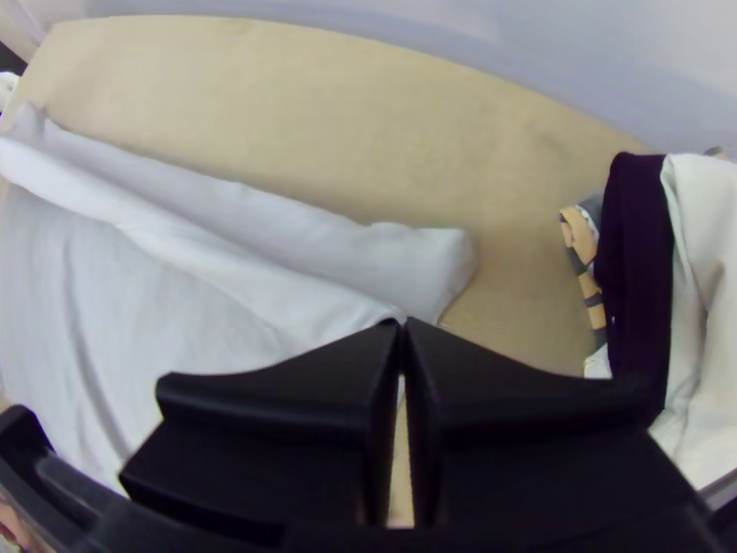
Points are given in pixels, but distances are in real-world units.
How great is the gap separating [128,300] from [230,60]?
8.91 inches

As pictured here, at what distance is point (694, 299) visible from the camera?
0.120 metres

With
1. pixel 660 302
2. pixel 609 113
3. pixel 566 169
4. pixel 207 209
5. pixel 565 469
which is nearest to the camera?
pixel 565 469

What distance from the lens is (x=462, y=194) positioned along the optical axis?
22.2cm

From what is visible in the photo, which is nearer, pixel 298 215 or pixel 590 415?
pixel 590 415

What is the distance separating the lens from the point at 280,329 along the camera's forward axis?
0.220 m

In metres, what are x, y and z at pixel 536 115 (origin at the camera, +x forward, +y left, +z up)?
(0.220, -0.124, 0.119)

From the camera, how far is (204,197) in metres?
0.245

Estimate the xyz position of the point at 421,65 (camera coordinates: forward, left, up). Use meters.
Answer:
(0.234, -0.038, 0.163)

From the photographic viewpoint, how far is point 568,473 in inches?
1.29

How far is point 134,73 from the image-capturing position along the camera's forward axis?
27.3 cm

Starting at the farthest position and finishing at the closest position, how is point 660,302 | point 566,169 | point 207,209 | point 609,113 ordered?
point 609,113, point 207,209, point 566,169, point 660,302

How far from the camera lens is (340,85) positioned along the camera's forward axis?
0.240 m

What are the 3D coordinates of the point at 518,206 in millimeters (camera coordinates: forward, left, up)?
(217, -100, 46)

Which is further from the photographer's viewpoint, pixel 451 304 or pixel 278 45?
pixel 278 45

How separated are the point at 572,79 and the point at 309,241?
0.993 ft

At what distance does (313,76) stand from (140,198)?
0.581 feet

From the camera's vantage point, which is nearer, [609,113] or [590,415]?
[590,415]

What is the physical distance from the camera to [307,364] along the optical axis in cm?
6.4

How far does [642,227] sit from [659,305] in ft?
0.143

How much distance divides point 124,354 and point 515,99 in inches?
14.93

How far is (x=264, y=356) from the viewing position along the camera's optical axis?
0.740ft

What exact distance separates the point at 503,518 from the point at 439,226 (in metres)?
0.204
